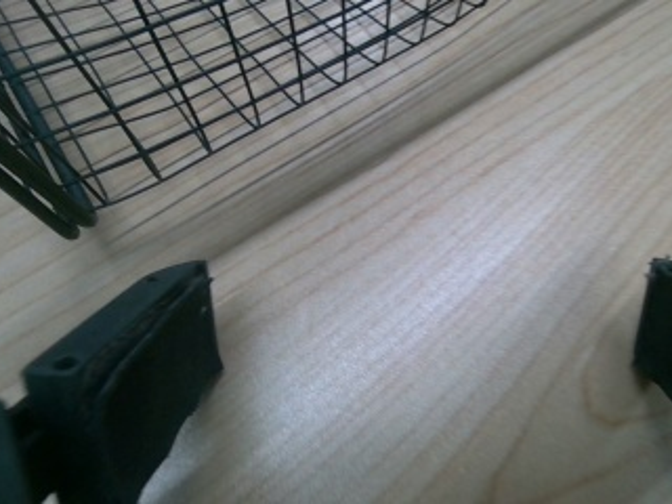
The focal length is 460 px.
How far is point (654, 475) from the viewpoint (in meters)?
0.084

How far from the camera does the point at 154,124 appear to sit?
133mm

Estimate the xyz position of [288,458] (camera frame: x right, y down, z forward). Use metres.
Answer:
(-0.009, 0.041, 0.092)

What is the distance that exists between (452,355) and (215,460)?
0.175 feet

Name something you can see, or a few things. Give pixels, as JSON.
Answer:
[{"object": "basket", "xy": [26, 177]}]

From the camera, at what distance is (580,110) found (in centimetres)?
12.4

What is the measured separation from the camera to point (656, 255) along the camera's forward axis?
104mm

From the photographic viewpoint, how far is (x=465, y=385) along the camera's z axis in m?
0.095

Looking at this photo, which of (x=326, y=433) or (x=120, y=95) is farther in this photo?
(x=120, y=95)

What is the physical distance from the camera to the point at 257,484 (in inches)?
3.57

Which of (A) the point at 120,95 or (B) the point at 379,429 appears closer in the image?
(B) the point at 379,429

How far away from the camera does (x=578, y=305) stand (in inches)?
3.96

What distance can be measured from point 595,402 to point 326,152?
0.291 ft

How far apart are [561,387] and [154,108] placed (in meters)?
0.130

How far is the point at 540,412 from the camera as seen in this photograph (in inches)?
3.61

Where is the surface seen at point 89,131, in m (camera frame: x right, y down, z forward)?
(-0.069, -0.034, 0.134)

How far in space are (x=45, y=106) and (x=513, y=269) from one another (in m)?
0.138

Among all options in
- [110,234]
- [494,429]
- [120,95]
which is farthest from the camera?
[120,95]
